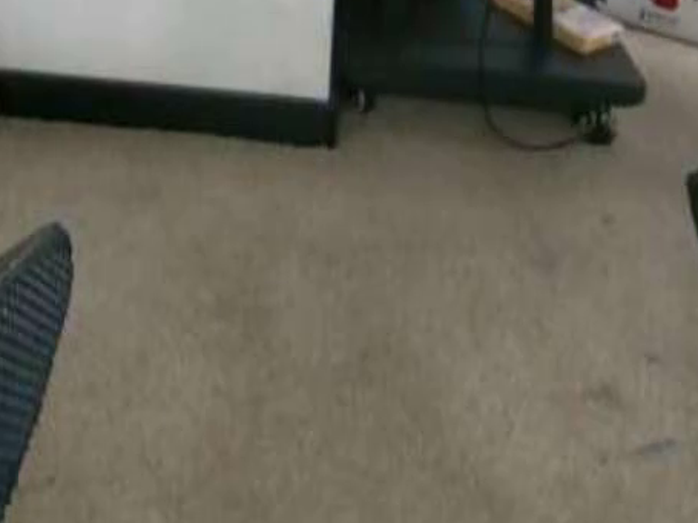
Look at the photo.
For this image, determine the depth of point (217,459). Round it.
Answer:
Maybe 24 inches.
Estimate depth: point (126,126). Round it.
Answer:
Close to 36 inches.
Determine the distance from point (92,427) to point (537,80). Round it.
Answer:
It's about 25 inches.
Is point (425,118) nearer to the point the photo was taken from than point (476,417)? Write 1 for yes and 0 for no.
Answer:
0
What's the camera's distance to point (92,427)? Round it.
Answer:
24 inches from the camera.
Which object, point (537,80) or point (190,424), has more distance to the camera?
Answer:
Point (537,80) is further.
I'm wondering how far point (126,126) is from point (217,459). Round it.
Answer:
Somewhere around 17 inches.
